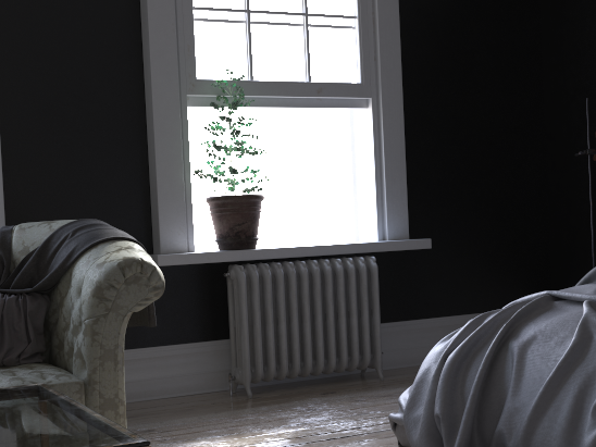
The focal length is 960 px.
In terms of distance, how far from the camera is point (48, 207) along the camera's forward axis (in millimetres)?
5756

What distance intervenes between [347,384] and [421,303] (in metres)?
1.04

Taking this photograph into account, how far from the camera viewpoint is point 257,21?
250 inches

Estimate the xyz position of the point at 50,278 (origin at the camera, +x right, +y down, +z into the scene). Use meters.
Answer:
(-1.19, 0.27, 4.58)

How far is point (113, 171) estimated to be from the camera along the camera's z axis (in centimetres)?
595

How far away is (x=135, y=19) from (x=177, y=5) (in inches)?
10.9

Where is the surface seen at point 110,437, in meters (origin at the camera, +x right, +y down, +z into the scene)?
(-0.45, 0.51, 2.26)

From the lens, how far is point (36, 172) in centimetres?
573

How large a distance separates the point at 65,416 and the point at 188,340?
3597 mm

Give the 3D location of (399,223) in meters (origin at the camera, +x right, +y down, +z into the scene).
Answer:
(0.71, 0.00, 6.75)

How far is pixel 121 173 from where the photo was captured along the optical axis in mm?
5970

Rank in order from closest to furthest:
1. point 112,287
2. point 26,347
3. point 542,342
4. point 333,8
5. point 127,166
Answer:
point 542,342 < point 112,287 < point 26,347 < point 127,166 < point 333,8

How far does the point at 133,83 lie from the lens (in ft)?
19.8

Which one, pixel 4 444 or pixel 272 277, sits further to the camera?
pixel 272 277

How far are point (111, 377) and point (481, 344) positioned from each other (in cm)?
160

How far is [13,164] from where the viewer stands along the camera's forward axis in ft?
18.6

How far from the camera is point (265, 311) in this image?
6014 millimetres

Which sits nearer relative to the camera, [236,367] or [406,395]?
[406,395]

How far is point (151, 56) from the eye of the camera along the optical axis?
5.94 metres

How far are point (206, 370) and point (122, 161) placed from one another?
1437 mm

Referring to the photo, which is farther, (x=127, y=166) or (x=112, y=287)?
(x=127, y=166)

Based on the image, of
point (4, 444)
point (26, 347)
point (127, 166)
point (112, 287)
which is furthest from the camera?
point (127, 166)

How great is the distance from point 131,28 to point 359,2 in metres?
1.63
